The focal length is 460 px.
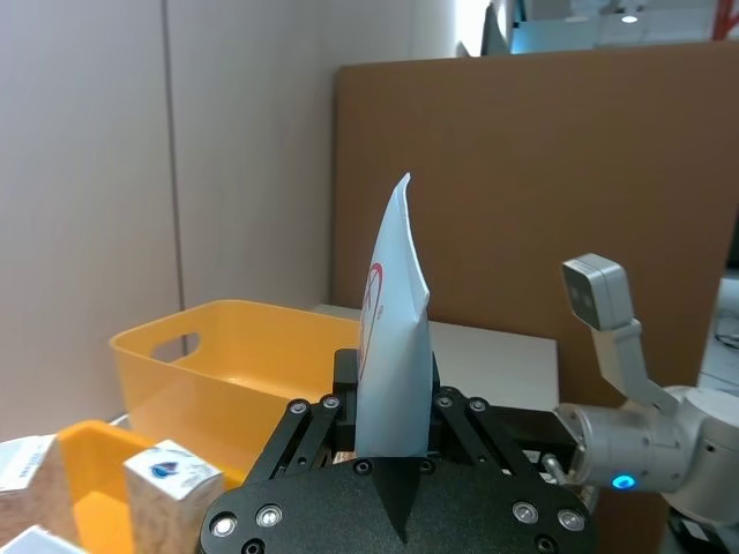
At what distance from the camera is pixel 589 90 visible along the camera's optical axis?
2.452ft

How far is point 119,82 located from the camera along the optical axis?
0.494 meters

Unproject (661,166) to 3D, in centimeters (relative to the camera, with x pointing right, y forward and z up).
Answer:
(47.4, 72.8, 18.2)

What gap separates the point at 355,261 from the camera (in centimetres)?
100.6

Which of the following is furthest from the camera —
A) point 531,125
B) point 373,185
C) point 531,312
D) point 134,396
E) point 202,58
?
point 373,185

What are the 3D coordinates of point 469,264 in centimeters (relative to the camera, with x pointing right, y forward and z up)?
(20.0, 90.1, 2.8)

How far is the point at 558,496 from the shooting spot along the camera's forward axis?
126 millimetres

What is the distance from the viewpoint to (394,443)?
0.140 metres

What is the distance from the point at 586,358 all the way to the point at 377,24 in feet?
2.921

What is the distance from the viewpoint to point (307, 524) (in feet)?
0.359

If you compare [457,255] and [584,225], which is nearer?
[584,225]

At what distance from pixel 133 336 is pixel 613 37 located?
13.022ft

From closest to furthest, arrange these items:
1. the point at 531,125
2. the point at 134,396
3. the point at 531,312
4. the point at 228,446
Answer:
the point at 228,446 → the point at 134,396 → the point at 531,125 → the point at 531,312

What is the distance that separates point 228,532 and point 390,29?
1.279m

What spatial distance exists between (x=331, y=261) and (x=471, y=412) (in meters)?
0.890

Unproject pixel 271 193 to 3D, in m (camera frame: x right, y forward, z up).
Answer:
(-0.168, 0.791, 0.149)

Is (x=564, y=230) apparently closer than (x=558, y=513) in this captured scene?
No

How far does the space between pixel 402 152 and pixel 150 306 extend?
1.826 feet

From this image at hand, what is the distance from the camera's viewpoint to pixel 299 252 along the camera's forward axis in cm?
90.8

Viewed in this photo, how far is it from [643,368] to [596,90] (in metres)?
0.608

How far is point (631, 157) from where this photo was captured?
743mm

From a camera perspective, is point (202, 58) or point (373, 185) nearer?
point (202, 58)

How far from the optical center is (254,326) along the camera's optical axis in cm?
62.8
